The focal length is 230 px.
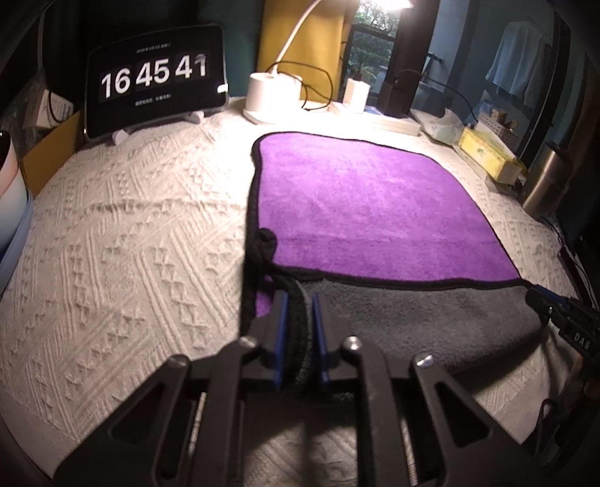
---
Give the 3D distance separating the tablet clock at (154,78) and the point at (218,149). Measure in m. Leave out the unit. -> 0.202
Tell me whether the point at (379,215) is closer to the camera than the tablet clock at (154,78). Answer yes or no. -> Yes
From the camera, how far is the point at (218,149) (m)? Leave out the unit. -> 0.251
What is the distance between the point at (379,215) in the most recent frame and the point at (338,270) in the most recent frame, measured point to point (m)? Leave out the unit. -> 0.081
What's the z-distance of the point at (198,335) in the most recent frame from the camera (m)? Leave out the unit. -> 0.118
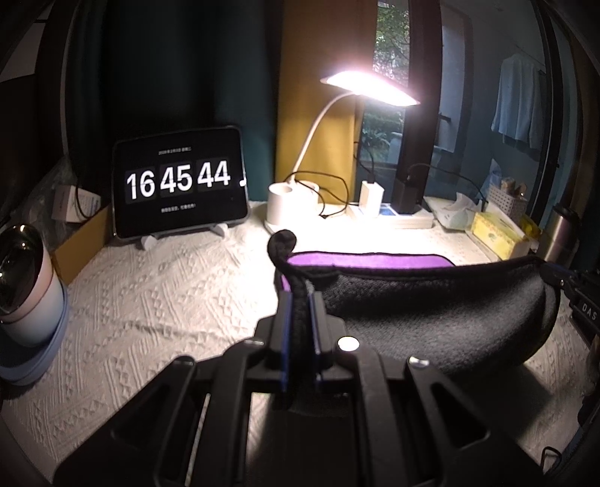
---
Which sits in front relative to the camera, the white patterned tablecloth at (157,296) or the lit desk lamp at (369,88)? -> lit desk lamp
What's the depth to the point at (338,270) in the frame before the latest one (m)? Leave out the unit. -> 0.157
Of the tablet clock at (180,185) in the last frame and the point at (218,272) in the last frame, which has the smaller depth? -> point at (218,272) in the last frame
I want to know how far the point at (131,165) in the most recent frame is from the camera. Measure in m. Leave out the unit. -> 0.313
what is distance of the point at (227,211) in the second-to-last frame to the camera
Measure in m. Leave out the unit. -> 0.185
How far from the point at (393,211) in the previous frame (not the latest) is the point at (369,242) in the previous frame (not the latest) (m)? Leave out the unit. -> 0.058
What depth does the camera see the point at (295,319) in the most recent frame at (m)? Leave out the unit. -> 0.110
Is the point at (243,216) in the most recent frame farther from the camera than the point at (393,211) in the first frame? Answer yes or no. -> Yes
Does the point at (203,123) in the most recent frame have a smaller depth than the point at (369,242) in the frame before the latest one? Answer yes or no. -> No
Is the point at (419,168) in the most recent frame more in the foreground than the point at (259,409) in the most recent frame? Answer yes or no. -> No
